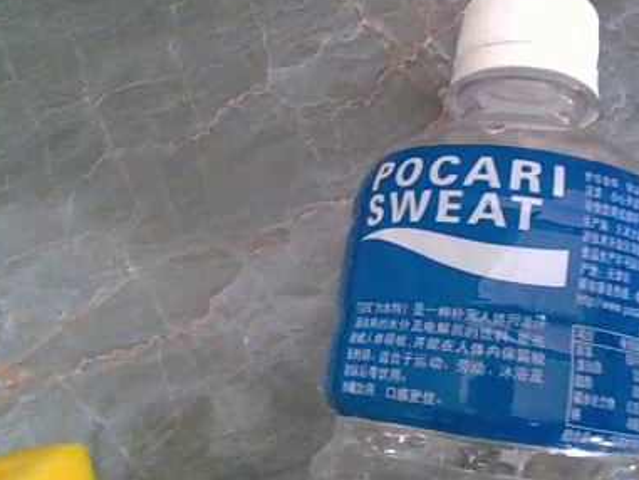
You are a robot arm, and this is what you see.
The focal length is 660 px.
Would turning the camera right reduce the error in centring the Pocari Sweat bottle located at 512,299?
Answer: yes
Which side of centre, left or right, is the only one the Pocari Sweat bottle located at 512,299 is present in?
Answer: right
